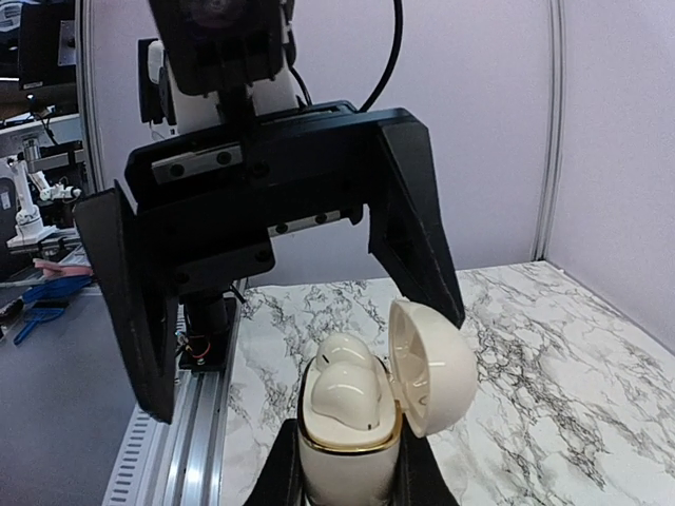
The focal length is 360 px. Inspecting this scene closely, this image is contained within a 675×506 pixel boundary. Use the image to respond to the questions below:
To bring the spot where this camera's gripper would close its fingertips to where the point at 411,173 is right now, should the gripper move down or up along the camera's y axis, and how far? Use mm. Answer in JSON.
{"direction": "up", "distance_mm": 78}

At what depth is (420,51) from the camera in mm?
647

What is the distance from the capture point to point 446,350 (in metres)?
0.074

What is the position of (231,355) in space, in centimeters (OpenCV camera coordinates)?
(-14.2, 15.4, 50.6)

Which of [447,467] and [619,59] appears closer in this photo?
[447,467]

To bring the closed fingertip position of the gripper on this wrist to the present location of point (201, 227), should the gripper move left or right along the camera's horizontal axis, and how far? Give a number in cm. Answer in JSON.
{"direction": "left", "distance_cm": 5.6}

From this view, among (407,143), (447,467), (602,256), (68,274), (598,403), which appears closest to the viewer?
(407,143)

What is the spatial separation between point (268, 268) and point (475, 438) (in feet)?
1.087

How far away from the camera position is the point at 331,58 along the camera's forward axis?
2.068 feet

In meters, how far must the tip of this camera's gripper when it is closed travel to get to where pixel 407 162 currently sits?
0.092

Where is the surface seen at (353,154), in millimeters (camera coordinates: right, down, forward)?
(10, -38, 139)

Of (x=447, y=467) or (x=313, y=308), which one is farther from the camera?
(x=313, y=308)

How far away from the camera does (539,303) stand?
607mm

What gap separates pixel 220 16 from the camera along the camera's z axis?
83 millimetres

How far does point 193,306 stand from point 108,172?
37.5 cm

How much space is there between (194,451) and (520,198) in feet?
2.776

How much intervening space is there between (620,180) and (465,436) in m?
0.597

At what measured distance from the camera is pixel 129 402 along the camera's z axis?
40.1 cm

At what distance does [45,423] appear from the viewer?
34.1 centimetres

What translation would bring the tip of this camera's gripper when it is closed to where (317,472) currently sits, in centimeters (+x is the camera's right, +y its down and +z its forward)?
(-0.3, -0.6, -2.8)

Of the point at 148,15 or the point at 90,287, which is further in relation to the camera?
the point at 90,287

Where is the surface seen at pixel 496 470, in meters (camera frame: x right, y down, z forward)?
(0.174, 0.228, 0.300)

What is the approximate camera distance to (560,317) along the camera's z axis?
21.74 inches

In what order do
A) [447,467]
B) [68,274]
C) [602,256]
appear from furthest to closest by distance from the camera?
[68,274] → [602,256] → [447,467]

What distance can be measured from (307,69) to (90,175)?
48.6cm

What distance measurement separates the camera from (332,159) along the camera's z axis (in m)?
0.138

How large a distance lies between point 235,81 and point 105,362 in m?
0.540
